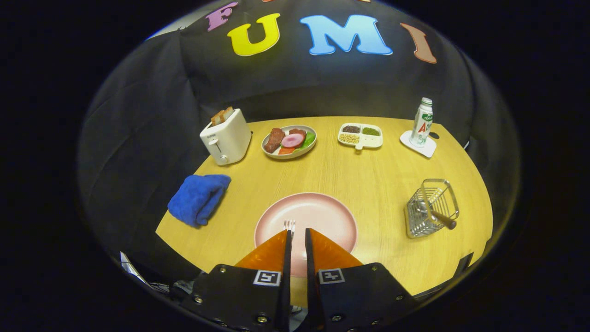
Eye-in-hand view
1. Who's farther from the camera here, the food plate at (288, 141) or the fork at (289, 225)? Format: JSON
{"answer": "food plate"}
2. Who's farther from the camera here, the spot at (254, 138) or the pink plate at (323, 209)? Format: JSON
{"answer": "spot at (254, 138)"}
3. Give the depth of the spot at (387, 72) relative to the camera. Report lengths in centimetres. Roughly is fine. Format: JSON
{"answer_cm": 41}
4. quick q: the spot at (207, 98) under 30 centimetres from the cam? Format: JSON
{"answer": false}
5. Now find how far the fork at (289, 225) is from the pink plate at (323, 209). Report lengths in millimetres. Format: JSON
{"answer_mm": 78}
